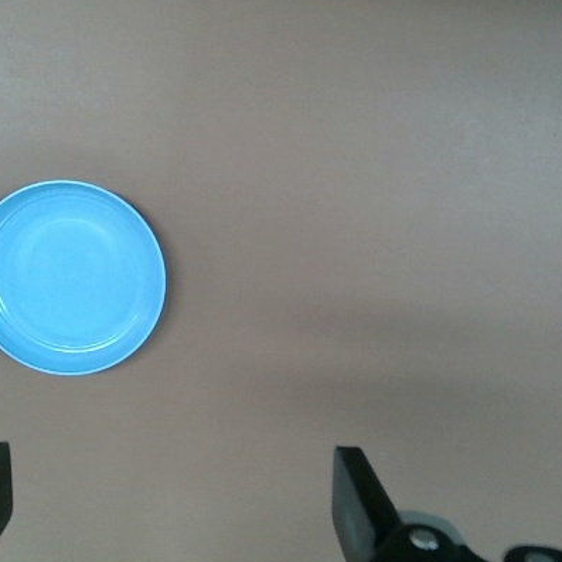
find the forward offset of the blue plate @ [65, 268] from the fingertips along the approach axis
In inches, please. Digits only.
15.8
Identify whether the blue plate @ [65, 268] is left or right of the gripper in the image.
left
